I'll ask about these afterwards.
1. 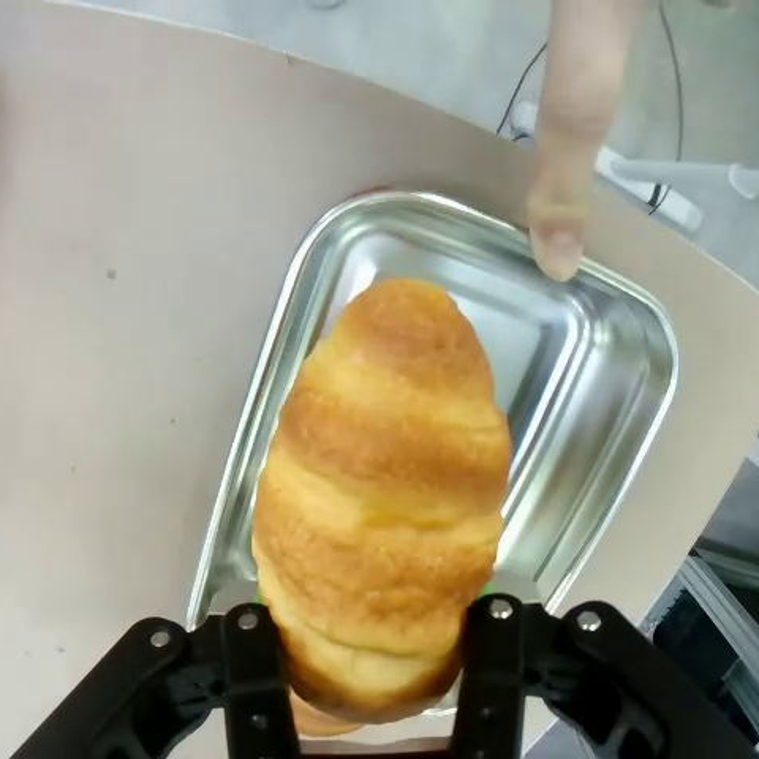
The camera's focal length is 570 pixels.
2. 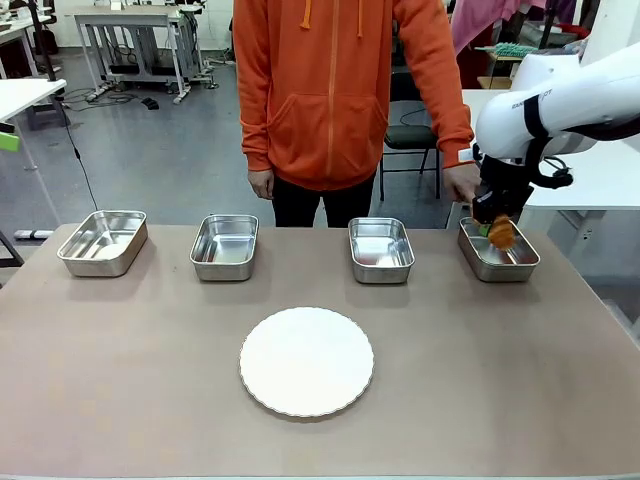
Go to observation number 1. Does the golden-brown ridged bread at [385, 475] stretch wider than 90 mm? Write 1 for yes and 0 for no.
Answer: 0
